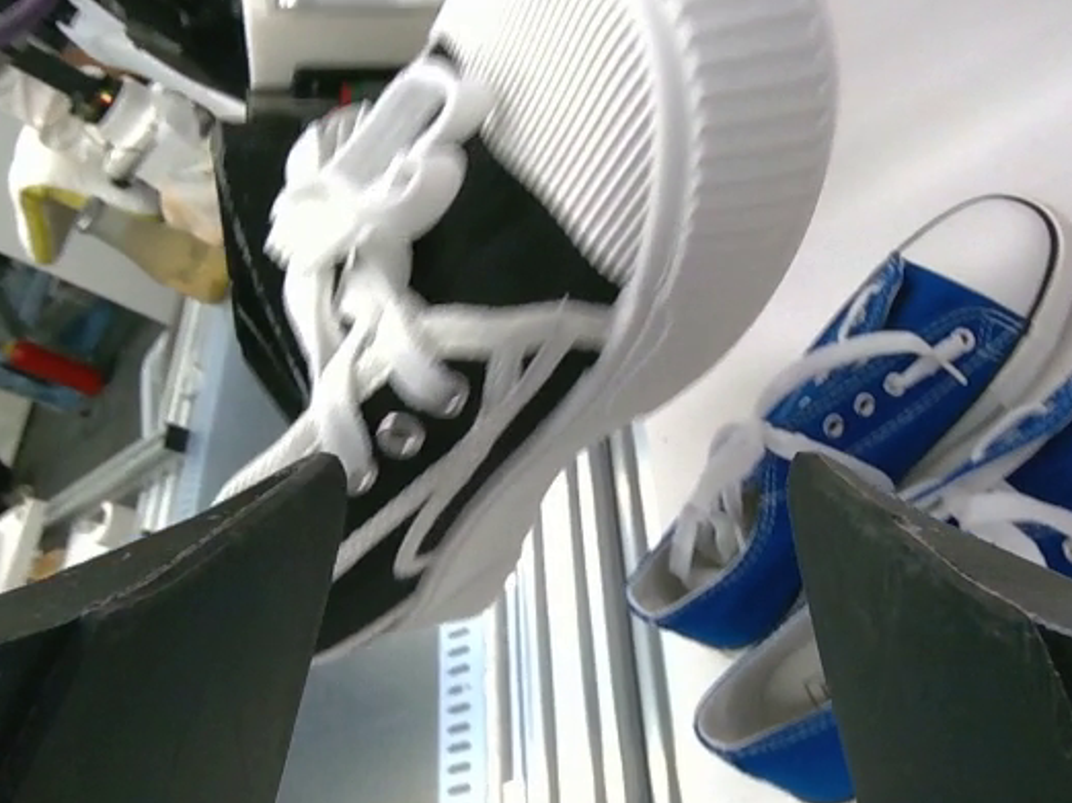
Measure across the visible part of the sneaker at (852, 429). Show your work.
Real span: about 24.0 cm
Opposite edges: (657, 624), (1060, 222)
Apparent span = sqrt((1060 - 657)^2 + (624 - 222)^2) = 569 px
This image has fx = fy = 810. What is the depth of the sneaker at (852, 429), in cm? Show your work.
Depth = focal length * real span / apparent span = 810 * 24.0 / 569 = 34.2 cm
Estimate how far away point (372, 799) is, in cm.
49.6
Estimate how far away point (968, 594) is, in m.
0.08
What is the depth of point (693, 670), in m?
0.40
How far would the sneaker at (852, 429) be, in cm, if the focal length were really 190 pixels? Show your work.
Depth = focal length * real span / apparent span = 190 * 24.0 / 569 = 8.0 cm
